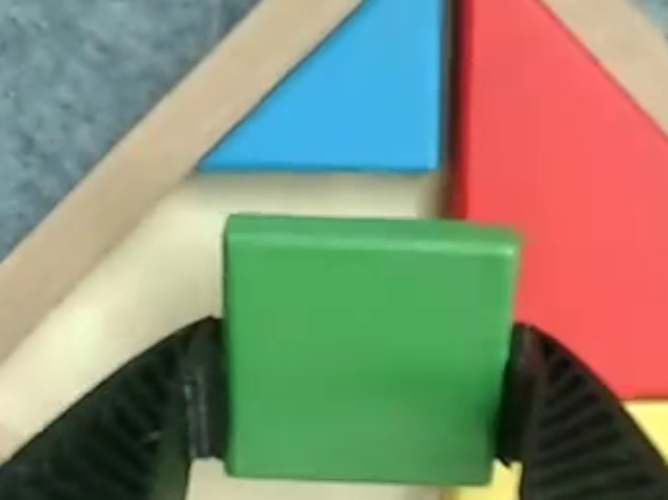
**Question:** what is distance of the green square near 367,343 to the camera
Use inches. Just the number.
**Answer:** 4.3

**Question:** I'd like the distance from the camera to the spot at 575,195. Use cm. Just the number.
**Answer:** 12.8

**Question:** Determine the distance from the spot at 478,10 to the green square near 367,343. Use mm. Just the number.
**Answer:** 50

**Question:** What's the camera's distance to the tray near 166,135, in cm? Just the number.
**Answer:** 12.3

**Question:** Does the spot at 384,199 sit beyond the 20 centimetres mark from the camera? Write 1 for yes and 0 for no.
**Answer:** 0

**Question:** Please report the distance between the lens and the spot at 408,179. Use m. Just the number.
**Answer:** 0.133

